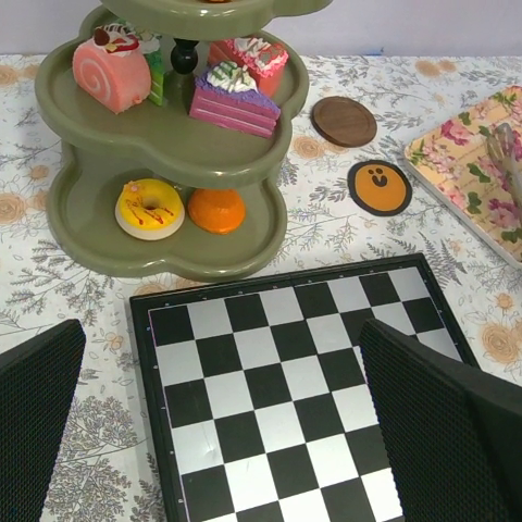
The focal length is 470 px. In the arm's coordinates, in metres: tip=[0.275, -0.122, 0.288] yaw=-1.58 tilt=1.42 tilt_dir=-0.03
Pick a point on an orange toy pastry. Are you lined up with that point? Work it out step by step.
Orange toy pastry: pixel (216, 206)
Where the gripper would land if lowered vertically: (172, 458)
Error right in the image: about 0.028 m
Error up in the image: about 0.243 m
Image right, in the arm's axes = (cos(yaw), sin(yaw)) = (cos(-1.58), sin(-1.58)) = (-0.009, -1.000)
Image up, in the arm's axes = (-sin(yaw), cos(yaw)) = (1.000, -0.009)
Move = error right * image right + error up * image up = 0.028 * (-0.009, -1.000) + 0.243 * (1.000, -0.009) = (0.243, -0.030) m
Target = tip + move = (0.275, -0.122) + (0.243, -0.030) = (0.518, -0.152) m
Distance to move = sqrt(0.243^2 + (-0.030)^2) = 0.245 m
Lined up (within 0.02 m)? 0.245 >= 0.02, so no
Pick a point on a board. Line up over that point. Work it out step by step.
Board: pixel (268, 434)
Where the gripper would land if lowered vertically: (172, 458)
Error right in the image: about 0.077 m
Error up in the image: about 0.022 m
Image right, in the arm's axes = (cos(yaw), sin(yaw)) = (cos(-1.58), sin(-1.58)) = (-0.009, -1.000)
Image up, in the arm's axes = (-sin(yaw), cos(yaw)) = (1.000, -0.009)
Move = error right * image right + error up * image up = 0.077 * (-0.009, -1.000) + 0.022 * (1.000, -0.009) = (0.021, -0.077) m
Target = tip + move = (0.275, -0.122) + (0.021, -0.077) = (0.296, -0.199) m
Distance to move = sqrt(0.021^2 + (-0.077)^2) = 0.080 m
Lined up already (within 0.02 m)? 0.080 >= 0.02, so no
